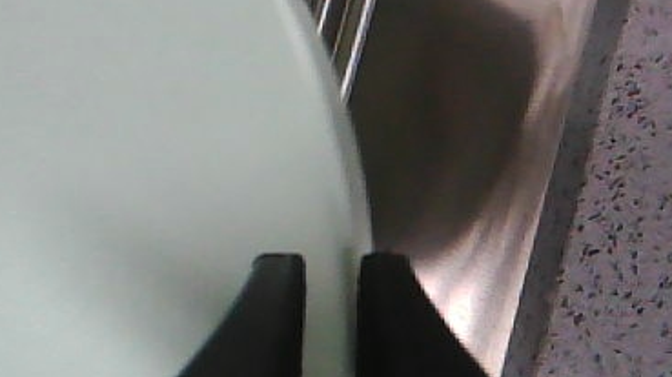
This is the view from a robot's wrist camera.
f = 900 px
jaws-to-plate translation (centimeters; positive means right and up and forward): -5.1, +1.0, +5.2
